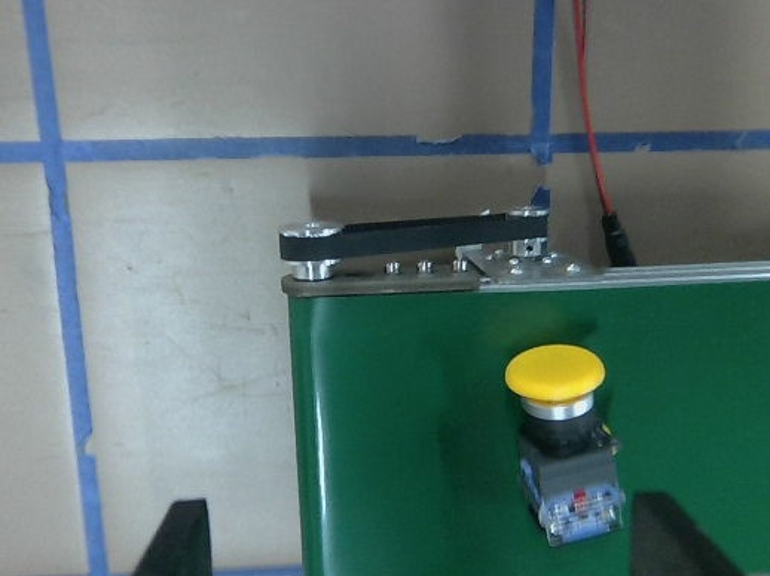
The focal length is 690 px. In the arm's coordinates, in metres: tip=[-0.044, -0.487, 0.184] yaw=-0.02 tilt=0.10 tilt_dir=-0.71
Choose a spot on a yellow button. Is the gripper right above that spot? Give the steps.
Yellow button: pixel (546, 373)
Going straight down, the gripper lands at: (369, 348)
Gap right in the image ≈ 0.071 m
Gap up in the image ≈ -0.010 m
Image right, in the arm's axes = (cos(yaw), sin(yaw)) = (cos(-0.02), sin(-0.02)) = (1.000, -0.020)
Image up, in the arm's axes = (-sin(yaw), cos(yaw)) = (0.020, 1.000)
Move = gap right × image right + gap up × image up = 0.071 × (1.000, -0.020) + (-0.010) × (0.020, 1.000) = (0.071, -0.011) m
Target = tip + move = (-0.044, -0.487) + (0.071, -0.011) = (0.027, -0.498) m
Distance to move = √(0.071² + (-0.011)²) = 0.072 m
Lined up (within 0.02 m)? 0.072 ≥ 0.02, so no
